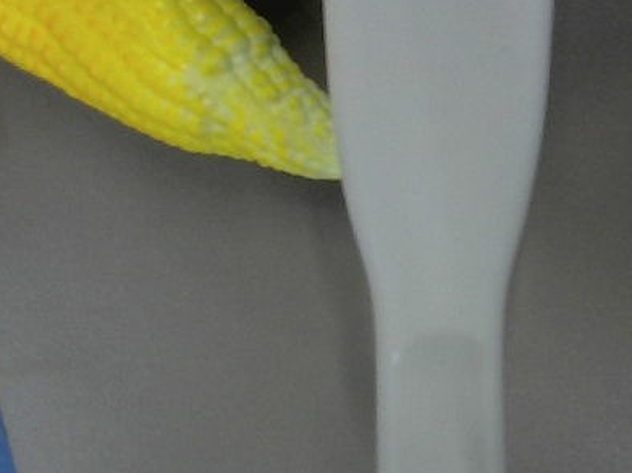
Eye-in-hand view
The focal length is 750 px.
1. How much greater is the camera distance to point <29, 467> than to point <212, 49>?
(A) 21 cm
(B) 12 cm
(B) 12 cm
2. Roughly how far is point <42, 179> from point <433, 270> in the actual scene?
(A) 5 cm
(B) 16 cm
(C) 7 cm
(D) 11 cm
(B) 16 cm
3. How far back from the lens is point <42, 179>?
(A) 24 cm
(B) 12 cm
(A) 24 cm
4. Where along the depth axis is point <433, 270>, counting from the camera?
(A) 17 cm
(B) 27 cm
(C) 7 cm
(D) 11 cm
(D) 11 cm
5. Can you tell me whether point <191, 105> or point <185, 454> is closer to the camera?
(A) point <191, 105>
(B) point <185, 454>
(A) point <191, 105>
